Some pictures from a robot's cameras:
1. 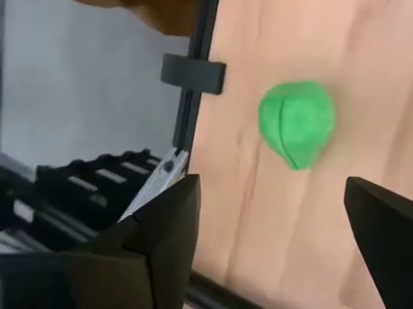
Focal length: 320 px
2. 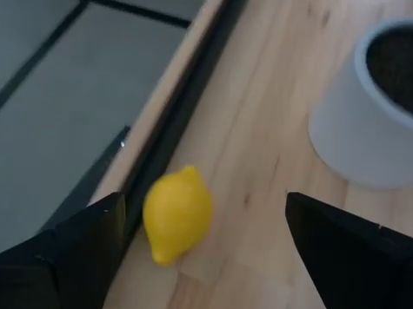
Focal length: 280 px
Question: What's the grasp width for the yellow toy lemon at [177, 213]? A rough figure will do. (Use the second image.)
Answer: ~47 mm

